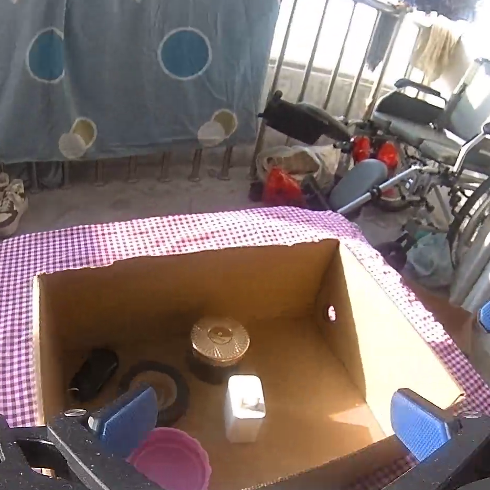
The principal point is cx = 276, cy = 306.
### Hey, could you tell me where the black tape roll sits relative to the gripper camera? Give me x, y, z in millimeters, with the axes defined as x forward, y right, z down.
333, -90, 78

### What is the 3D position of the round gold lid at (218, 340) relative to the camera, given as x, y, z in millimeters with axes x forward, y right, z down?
348, -49, 37

